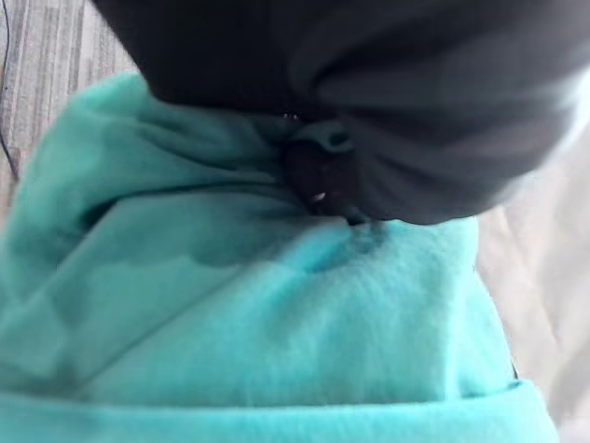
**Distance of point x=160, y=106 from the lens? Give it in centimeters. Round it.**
~7 cm.

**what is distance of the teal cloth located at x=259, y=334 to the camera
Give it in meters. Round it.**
~0.07 m.

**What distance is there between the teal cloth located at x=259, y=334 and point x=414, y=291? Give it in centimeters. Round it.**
~4 cm.

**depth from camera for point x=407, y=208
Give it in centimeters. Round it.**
~7 cm.

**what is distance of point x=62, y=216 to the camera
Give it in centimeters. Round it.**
~7 cm.

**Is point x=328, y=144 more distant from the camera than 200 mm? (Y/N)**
N.

